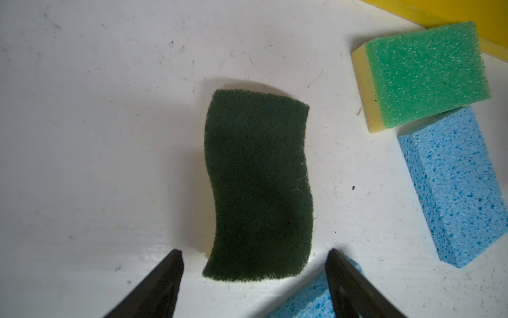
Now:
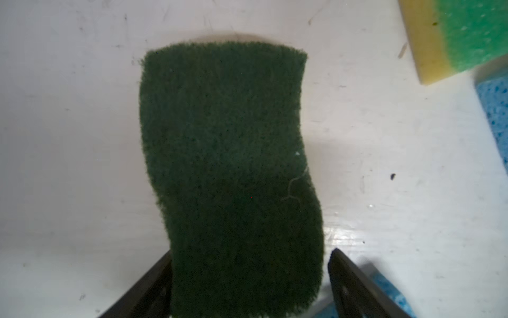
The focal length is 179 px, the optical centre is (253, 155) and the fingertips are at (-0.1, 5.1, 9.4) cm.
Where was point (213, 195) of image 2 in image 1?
[251, 183]
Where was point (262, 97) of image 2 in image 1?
[285, 127]
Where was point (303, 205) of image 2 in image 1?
[303, 196]
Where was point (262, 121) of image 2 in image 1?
[284, 141]
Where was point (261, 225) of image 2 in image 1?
[278, 206]
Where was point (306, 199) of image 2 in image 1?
[305, 193]
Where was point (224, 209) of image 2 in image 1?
[257, 193]
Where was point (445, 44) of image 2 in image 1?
[380, 112]
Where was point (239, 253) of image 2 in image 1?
[263, 224]
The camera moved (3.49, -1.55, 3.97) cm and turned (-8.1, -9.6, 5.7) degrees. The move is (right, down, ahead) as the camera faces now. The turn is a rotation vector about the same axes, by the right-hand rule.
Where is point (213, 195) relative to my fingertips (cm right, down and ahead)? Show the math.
Match in image 1: (251, 183)
Lens distortion: small
Corrected for the turn = (251, 183) rotated by (8.1, 9.6, -5.7) degrees = (283, 156)
Shift in x = 283 − 213 = 70 px
Pixels from centre = 283 − 253 = 30 px
Depth = (focal length × move right − pixels from centre × move ahead) / shift = (179 × 3.49 − 30 × 3.97) / 70 = (624.71 − 119.1) / 70 = 505.61 / 70 = 7.2 cm
Right of the camera = (x − centre x) × depth / focal length = (213 − 253) × 7.2 / 179 = -1.6 cm
Down from the camera = (y − centre y) × depth / focal length = (195 − 155) × 7.2 / 179 = 1.6 cm
Offset = (right, down, depth) − fingertips = (-1.6, 1.6, 7.2) − (-0.1, 5.1, 9.4) = (-1.5, -3.5, -2.2) cm
Would the fingertips close on that exact spot? no
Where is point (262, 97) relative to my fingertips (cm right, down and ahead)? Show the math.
Match in image 1: (285, 127)
Lens distortion: small
Corrected for the turn = (285, 127) rotated by (8.1, 9.6, -5.7) degrees = (314, 93)
Shift in x = 314 − 262 = 52 px
Pixels from centre = 314 − 253 = 61 px
Depth = (focal length × move right − pixels from centre × move ahead) / shift = (179 × 3.49 − 61 × 3.97) / 52 = (624.71 − 242.17) / 52 = 382.54 / 52 = 7.4 cm
Right of the camera ≈ 0.4 cm
Down from the camera ≈ -2.2 cm
Offset = (right, down, depth) − fingertips = (0.4, -2.2, 7.4) − (-0.1, 5.1, 9.4) = (0.5, -7.3, -2.0) cm
Would the fingertips close on that exact spot? no
